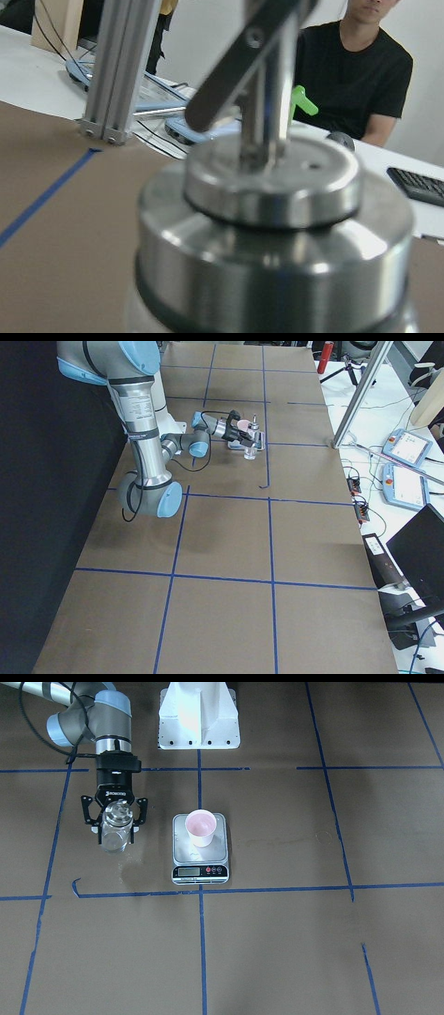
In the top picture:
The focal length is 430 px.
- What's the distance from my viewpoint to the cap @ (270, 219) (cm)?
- 17.5 centimetres.
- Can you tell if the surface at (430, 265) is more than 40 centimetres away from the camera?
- yes
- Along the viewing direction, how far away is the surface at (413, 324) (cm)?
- Roughly 45.0 centimetres.
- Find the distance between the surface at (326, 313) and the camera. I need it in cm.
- The surface at (326, 313) sits about 17.1 centimetres away.
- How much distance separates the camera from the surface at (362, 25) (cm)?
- Roughly 146.0 centimetres.
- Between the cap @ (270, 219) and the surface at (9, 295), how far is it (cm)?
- About 26.5 centimetres, straight-line.
